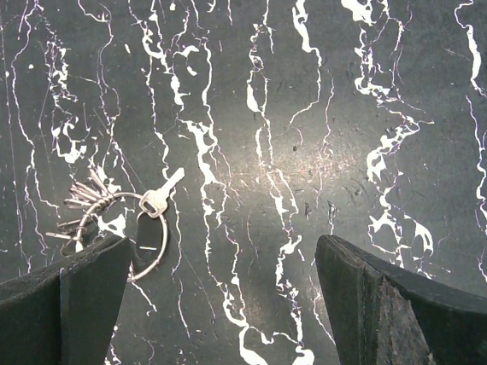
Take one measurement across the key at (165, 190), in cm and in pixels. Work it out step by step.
Real span ≈ 5.1 cm
Edges: (145, 211), (184, 172)
Apparent span = √((184 − 145)² + (211 − 172)²) = 55 px
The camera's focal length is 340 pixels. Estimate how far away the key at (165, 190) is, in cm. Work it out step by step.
Depth = focal length × real span ÷ apparent span = 340 × 5.1 ÷ 55 = 31.5 cm
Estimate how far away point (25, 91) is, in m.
0.336
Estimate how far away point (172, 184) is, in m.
0.315
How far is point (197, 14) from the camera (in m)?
0.320
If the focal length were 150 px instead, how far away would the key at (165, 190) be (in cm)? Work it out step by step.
Depth = focal length × real span ÷ apparent span = 150 × 5.1 ÷ 55 = 13.9 cm
